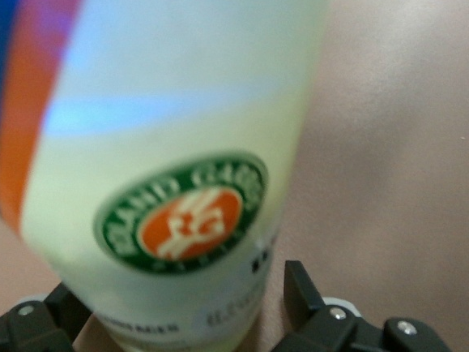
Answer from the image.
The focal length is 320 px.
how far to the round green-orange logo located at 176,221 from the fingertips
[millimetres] I estimate 103 millimetres.
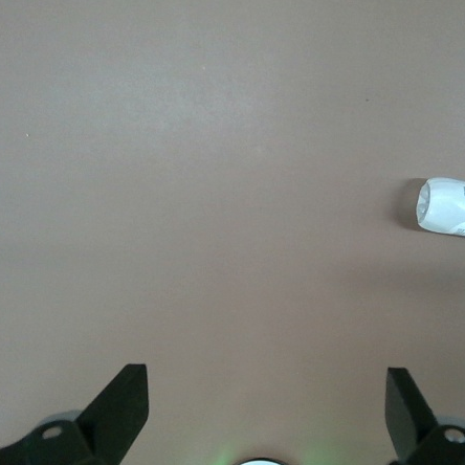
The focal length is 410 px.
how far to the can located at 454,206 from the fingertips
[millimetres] I estimate 434 millimetres.
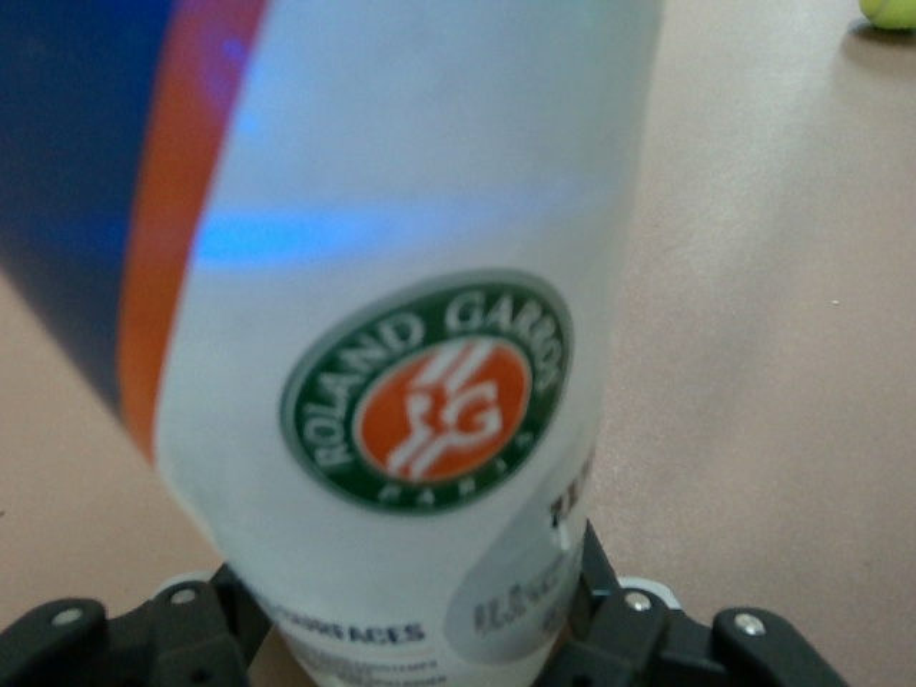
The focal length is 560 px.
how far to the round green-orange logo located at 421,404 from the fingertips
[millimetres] I estimate 109 millimetres.
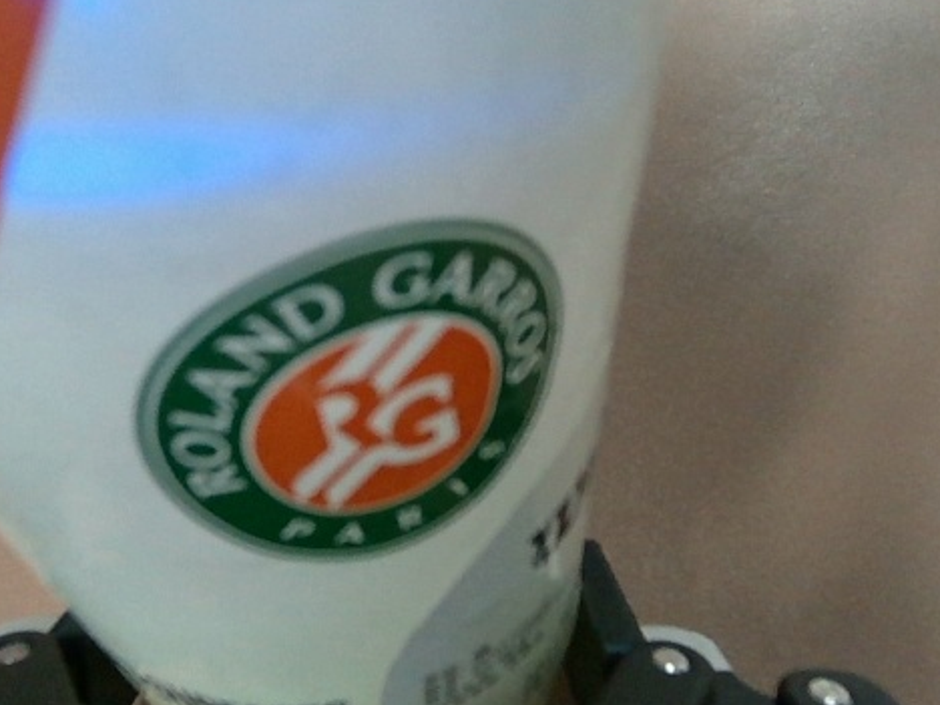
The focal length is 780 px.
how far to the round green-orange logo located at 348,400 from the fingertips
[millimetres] I estimate 104 millimetres.
